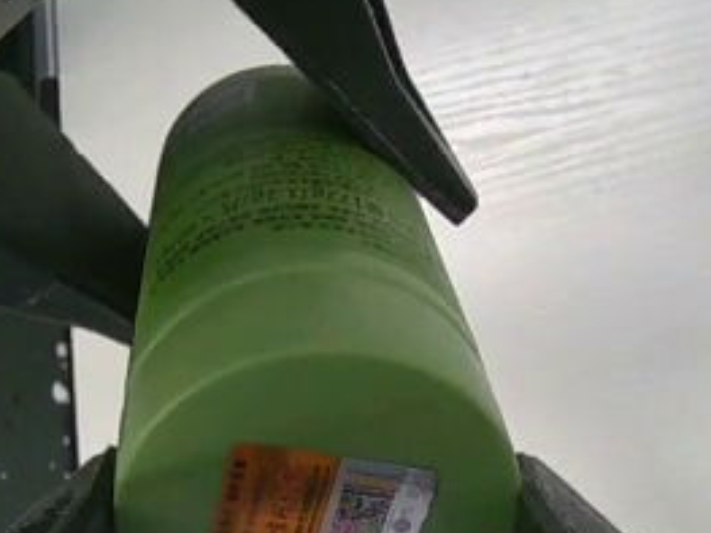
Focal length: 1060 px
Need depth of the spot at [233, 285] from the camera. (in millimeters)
It's 129 millimeters away.

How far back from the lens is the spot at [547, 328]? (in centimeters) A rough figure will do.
37 centimeters or so.

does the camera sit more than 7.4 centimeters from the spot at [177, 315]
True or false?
true

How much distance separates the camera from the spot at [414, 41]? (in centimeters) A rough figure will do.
42 centimeters, roughly.

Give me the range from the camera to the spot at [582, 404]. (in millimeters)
Looks like 358 millimeters.

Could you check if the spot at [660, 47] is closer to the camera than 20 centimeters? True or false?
false

